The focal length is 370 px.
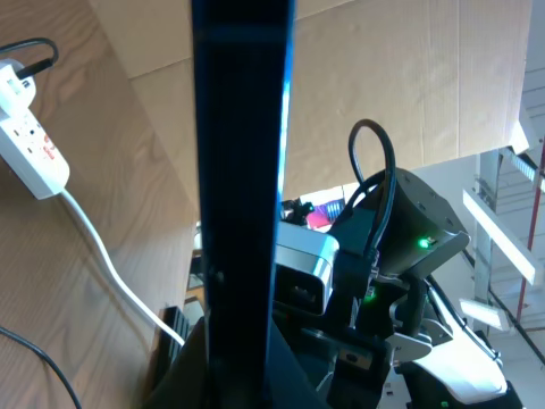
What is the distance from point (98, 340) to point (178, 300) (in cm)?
28.0

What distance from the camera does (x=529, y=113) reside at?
3.01m

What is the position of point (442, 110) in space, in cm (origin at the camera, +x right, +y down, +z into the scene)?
(36.4, -20.3, 83.0)

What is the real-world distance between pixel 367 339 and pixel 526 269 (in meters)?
3.74

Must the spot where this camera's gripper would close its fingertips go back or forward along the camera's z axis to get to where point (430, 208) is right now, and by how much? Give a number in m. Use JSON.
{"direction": "forward", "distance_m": 0.159}

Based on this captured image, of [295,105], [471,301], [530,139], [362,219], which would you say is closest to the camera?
[362,219]

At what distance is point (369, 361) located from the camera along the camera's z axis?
0.21 metres

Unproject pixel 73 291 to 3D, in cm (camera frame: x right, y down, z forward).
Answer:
(-24.6, 10.7, 43.4)

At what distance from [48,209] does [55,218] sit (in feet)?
0.05

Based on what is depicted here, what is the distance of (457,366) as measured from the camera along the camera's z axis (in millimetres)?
370

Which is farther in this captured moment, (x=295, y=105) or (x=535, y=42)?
(x=535, y=42)

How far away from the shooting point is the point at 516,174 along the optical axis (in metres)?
3.53

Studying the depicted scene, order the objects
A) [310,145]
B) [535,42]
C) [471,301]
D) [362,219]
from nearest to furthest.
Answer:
[362,219] → [310,145] → [535,42] → [471,301]

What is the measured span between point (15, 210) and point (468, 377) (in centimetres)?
50.2

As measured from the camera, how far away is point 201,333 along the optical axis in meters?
0.08

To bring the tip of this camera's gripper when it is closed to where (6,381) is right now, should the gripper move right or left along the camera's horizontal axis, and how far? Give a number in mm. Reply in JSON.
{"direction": "left", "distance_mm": 235}

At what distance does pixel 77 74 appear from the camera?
57.0 cm

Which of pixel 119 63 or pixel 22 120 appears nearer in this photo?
pixel 22 120

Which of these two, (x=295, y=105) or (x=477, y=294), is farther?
(x=477, y=294)

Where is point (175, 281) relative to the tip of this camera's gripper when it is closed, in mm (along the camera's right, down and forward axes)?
(-189, 123, 645)

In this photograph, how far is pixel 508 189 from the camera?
3612 mm

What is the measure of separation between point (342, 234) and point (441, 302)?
0.18 metres

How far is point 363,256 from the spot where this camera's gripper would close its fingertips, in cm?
12.8

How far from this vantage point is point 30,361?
0.35 metres

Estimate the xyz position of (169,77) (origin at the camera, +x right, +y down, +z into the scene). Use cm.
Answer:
(-22.3, -27.4, 78.1)

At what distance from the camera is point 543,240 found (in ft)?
12.34

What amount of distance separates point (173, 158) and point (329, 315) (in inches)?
29.83
